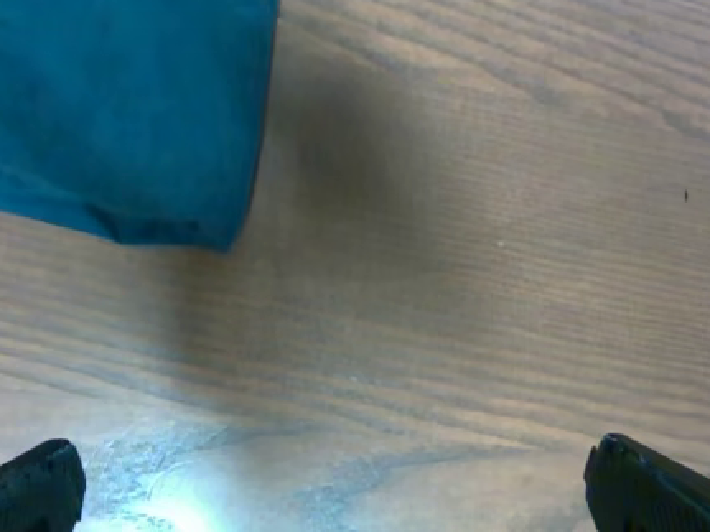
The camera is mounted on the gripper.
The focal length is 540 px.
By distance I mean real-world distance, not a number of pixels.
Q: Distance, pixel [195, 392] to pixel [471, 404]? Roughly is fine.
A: 13 centimetres.
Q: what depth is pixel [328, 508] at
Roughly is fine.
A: 23 centimetres.
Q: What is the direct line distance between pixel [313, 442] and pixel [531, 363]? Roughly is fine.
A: 11 centimetres.
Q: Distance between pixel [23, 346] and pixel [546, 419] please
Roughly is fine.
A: 24 centimetres.
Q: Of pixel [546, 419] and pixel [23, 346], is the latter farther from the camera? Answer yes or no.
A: No.
